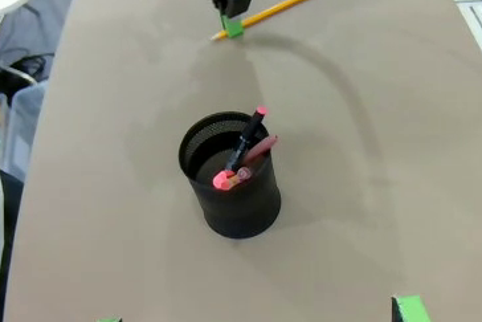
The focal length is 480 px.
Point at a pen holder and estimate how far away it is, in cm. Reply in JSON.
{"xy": [240, 212], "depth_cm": 43.5}
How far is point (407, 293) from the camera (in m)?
0.428
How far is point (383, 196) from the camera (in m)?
0.483
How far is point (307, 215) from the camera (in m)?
0.485
